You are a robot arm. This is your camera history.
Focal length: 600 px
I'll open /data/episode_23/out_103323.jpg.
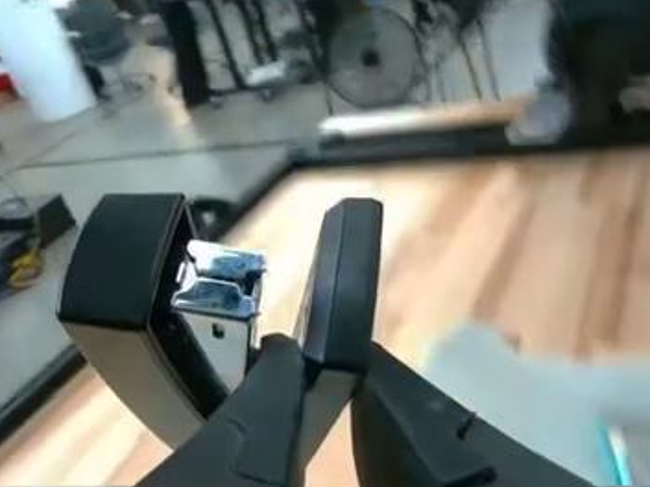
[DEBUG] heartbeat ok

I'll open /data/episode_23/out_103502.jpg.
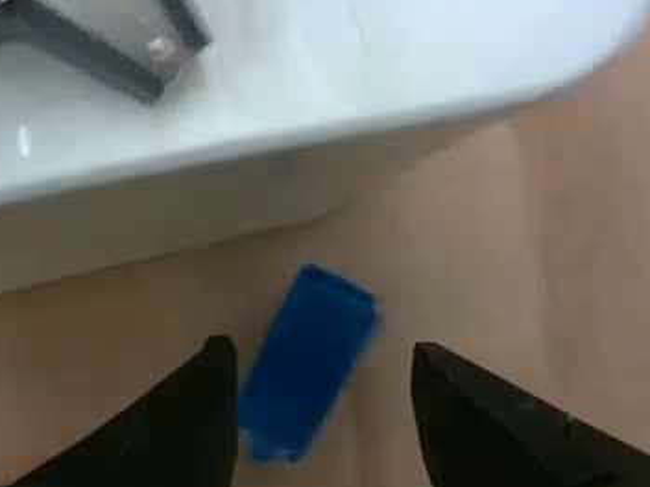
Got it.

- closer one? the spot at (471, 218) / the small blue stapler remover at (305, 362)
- I'd say the small blue stapler remover at (305, 362).
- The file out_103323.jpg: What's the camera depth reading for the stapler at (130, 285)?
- 0.108 meters or so.
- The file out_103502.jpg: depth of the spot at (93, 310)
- 0.149 meters from the camera.
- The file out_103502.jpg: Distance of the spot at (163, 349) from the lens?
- Roughly 0.151 meters from the viewpoint.
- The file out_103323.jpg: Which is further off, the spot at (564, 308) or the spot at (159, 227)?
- The spot at (564, 308) lies farther out.
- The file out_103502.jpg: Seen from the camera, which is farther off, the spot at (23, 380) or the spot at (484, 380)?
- The spot at (23, 380) sits farther back.
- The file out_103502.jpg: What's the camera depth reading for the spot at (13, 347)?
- The spot at (13, 347) sits about 0.145 meters away.
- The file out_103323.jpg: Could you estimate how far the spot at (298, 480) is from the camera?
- 0.074 meters or so.
